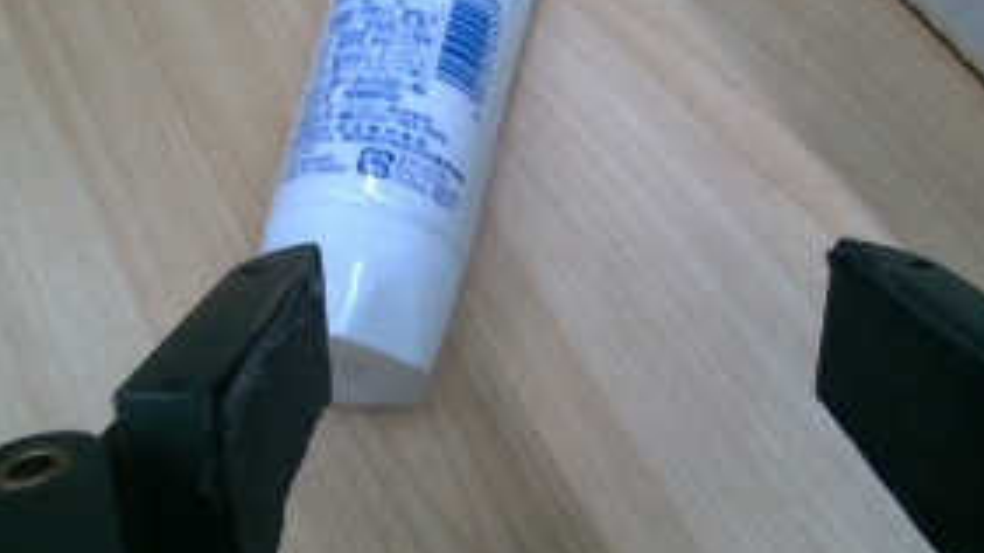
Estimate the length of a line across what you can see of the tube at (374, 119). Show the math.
True span ~ 4.1 cm
Endpoints: (302, 101), (496, 149)
Span in pixels = sqrt((496 - 302)**2 + (149 - 101)**2) = 200 px
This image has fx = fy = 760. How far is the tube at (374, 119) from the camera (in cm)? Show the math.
Distance from the camera = focal length * true span / span in pixels = 760 * 4.1 / 200 = 15.6 cm
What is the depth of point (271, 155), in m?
0.18
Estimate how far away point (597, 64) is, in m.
0.20
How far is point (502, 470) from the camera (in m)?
0.15
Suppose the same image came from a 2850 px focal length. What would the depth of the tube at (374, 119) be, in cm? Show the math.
Distance from the camera = focal length * true span / span in pixels = 2850 * 4.1 / 200 = 58.4 cm
